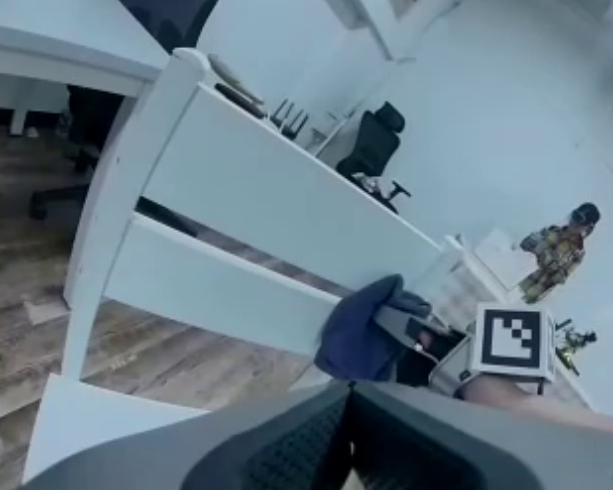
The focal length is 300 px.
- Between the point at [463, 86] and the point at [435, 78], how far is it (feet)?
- Around 0.9 ft
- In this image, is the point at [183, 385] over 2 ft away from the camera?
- Yes
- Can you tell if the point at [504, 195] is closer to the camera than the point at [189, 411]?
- No
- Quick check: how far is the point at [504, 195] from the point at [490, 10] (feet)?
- Around 5.8 ft
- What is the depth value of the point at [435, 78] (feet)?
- Around 7.8 ft
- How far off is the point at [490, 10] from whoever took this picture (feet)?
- Around 6.6 ft
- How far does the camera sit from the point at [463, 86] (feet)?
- Around 7.4 ft
